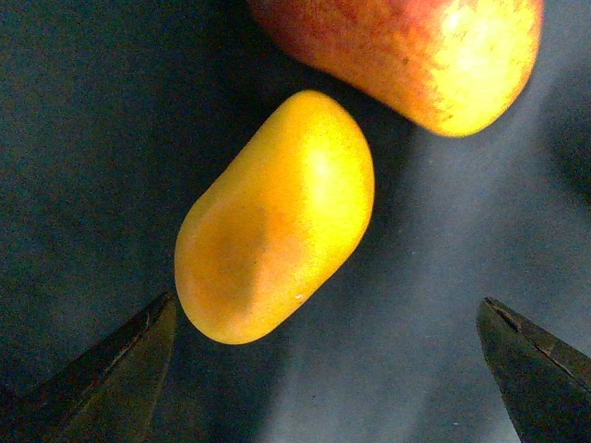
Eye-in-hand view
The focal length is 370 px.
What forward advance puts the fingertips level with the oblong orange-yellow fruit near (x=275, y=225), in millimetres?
Still 37 millimetres.
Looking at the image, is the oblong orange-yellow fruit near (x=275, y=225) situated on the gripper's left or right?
Looks like left.
